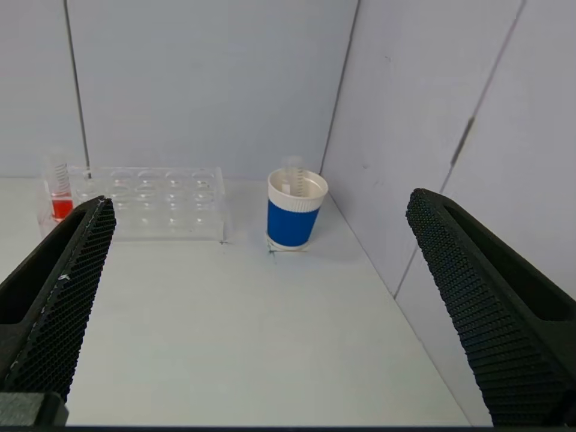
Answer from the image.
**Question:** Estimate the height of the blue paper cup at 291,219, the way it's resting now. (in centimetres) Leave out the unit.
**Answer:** 8.8

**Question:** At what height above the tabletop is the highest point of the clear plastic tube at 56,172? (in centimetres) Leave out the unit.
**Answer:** 11.6

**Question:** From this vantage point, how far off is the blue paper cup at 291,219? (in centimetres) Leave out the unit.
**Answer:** 49.1

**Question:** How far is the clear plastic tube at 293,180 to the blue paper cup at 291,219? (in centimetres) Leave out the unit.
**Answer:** 6.0

